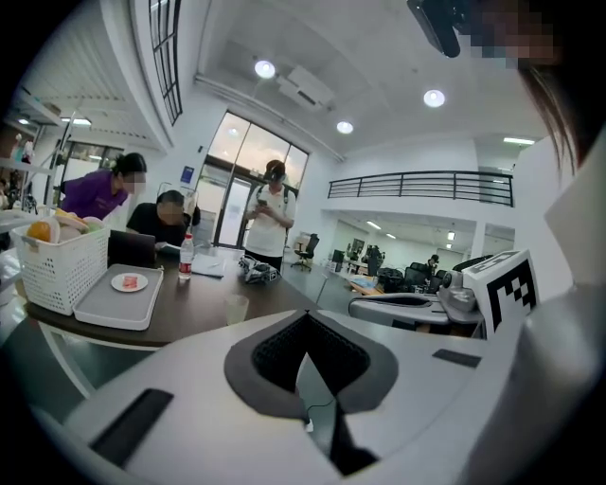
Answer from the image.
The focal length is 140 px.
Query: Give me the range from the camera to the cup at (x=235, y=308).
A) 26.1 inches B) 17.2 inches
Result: B) 17.2 inches
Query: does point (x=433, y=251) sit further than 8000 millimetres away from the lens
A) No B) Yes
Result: A) No
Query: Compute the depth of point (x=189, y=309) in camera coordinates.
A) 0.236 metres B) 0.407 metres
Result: B) 0.407 metres
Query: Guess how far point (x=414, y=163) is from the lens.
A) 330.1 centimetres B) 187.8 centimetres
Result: A) 330.1 centimetres
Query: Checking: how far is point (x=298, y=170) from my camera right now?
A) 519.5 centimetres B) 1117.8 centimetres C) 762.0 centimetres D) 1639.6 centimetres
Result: A) 519.5 centimetres
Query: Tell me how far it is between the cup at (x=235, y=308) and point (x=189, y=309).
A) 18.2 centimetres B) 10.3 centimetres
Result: A) 18.2 centimetres
